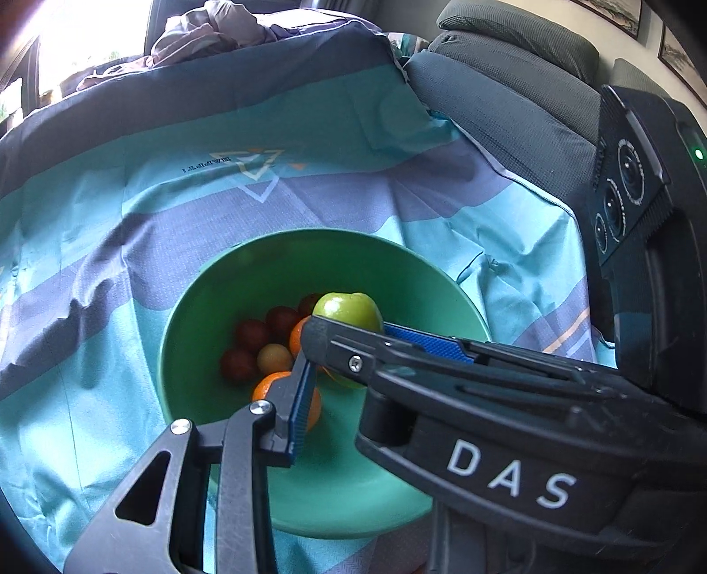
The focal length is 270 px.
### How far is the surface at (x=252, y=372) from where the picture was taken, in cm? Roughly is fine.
18 cm.

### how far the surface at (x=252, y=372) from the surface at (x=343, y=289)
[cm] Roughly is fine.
10 cm.

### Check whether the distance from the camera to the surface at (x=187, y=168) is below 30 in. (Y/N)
Y.

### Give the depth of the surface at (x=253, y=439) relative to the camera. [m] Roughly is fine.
0.06 m.

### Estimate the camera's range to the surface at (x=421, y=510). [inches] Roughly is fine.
4 in.

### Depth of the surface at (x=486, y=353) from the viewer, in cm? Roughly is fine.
11 cm.

